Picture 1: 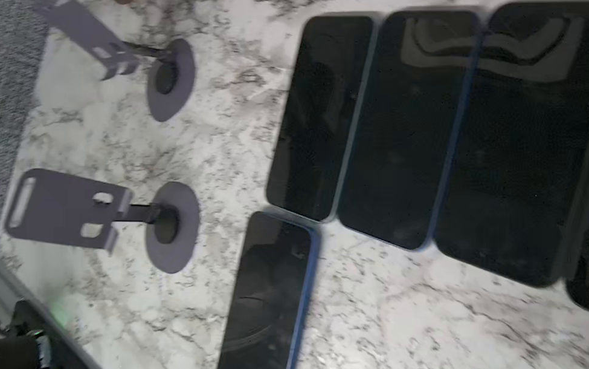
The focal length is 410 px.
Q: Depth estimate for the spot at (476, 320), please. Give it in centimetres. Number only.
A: 23.2
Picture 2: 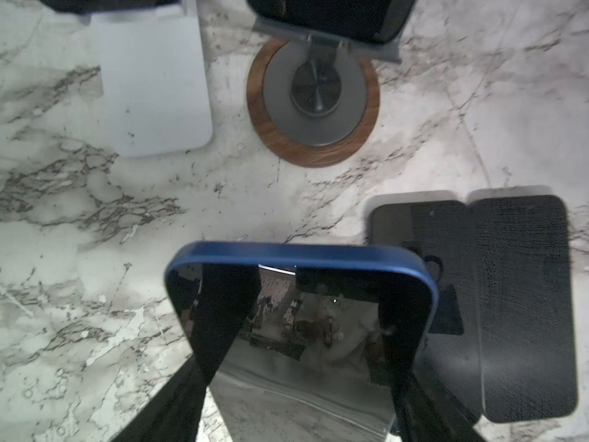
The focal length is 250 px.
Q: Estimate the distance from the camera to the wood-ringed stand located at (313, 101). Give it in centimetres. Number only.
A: 16.6
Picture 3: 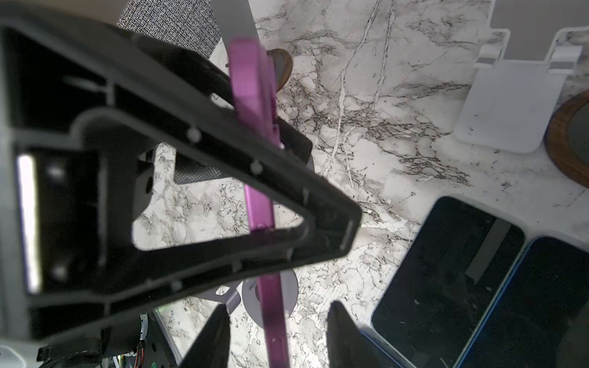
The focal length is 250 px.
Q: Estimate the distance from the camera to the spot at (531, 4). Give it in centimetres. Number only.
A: 20.8
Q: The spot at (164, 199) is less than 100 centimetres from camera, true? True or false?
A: True
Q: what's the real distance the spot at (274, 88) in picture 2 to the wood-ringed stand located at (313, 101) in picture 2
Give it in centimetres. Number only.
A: 2.7
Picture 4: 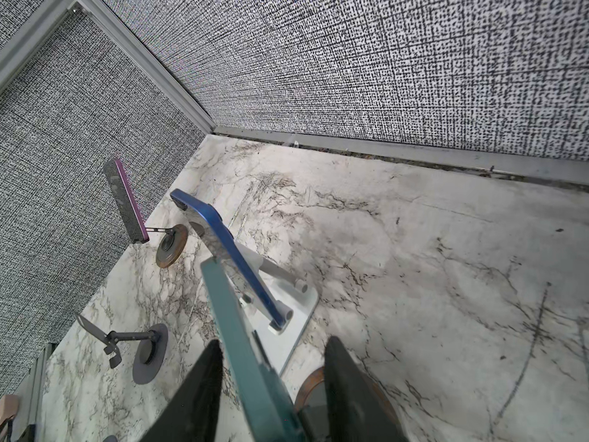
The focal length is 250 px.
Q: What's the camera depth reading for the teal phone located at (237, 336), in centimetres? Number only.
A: 7.3
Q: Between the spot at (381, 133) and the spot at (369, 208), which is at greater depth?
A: spot at (381, 133)
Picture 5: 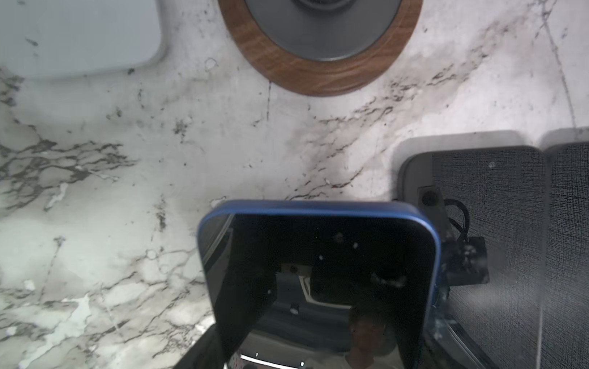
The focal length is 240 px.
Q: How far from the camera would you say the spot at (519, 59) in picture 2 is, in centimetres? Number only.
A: 19.1
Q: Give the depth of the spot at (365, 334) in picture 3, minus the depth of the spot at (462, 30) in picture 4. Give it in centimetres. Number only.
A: 5.8
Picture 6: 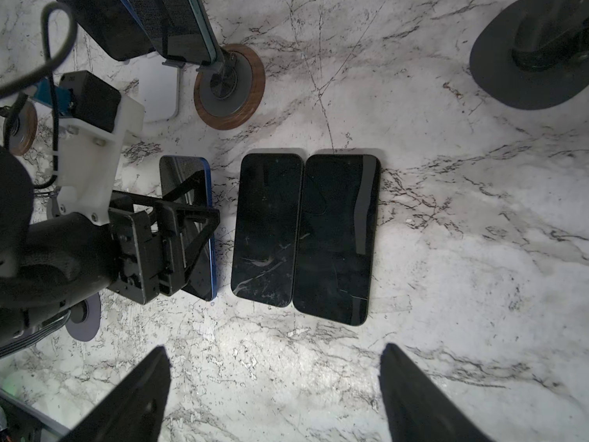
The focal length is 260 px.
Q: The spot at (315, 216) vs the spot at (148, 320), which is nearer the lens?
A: spot at (315, 216)
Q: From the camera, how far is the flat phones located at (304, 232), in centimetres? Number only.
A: 26.2
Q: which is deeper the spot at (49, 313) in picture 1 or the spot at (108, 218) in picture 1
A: spot at (49, 313) in picture 1
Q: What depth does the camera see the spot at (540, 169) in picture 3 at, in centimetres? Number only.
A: 24.7
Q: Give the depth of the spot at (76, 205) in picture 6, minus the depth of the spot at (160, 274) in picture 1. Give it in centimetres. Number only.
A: -23.7
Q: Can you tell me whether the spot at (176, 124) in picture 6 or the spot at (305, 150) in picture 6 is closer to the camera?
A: spot at (305, 150) in picture 6
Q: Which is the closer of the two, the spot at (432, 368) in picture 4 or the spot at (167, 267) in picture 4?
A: spot at (432, 368) in picture 4
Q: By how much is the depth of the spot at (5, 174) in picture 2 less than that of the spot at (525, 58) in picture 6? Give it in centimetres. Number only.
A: 5.4
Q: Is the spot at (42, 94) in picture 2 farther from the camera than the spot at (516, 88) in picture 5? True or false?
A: True
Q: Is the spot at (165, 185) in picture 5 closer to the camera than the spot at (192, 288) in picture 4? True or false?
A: True
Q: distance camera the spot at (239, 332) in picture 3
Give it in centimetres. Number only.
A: 33.8
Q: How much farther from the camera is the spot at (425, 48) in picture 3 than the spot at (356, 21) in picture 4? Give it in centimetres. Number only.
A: 7.2
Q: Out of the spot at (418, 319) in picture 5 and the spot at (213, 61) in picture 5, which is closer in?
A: spot at (418, 319) in picture 5
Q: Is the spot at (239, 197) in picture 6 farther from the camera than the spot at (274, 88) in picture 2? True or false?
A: True
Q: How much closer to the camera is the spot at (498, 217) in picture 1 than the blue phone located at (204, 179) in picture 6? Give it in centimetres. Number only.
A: 5.7
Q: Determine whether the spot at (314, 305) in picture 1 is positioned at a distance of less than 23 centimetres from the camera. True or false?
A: False
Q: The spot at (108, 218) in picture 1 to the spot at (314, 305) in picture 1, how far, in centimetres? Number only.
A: 20.1
